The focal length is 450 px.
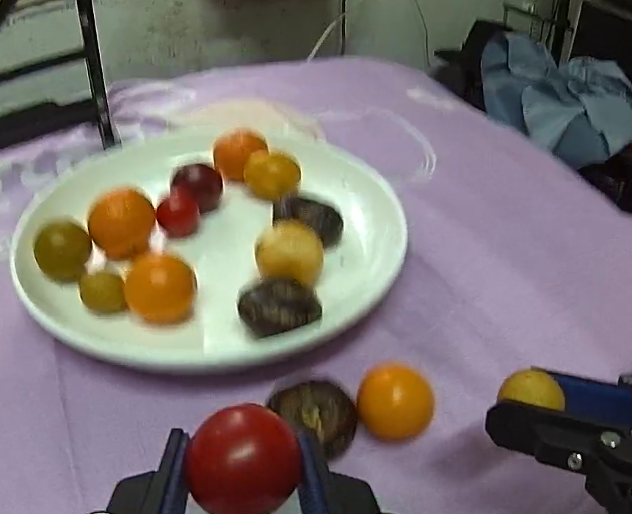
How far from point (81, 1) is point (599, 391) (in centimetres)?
47.3

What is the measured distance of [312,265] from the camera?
0.820 feet

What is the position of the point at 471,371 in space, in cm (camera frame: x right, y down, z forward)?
(8.9, 6.0, 23.7)

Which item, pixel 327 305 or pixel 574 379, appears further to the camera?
pixel 327 305

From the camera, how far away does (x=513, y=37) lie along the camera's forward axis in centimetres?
99.2

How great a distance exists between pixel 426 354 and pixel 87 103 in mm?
387

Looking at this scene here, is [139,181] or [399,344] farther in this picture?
[139,181]

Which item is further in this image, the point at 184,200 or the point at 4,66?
the point at 4,66

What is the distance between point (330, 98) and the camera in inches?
19.45

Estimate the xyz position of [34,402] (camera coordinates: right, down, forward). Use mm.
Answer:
(-142, 71, 188)

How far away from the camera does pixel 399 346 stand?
247mm

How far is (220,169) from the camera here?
1.148ft

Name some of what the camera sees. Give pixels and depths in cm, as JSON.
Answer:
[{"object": "orange fruit", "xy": [396, 400], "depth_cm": 18.6}, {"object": "purple cloth", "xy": [498, 272], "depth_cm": 29.8}, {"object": "dark wrinkled fruit", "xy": [313, 415], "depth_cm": 18.6}, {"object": "red tomato", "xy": [243, 462], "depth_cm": 9.3}, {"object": "white plate", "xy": [359, 183], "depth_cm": 33.8}]

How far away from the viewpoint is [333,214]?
0.963ft

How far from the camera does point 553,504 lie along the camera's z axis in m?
0.17

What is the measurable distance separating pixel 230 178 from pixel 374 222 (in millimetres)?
122

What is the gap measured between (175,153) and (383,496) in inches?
12.08

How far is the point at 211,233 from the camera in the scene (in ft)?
1.00
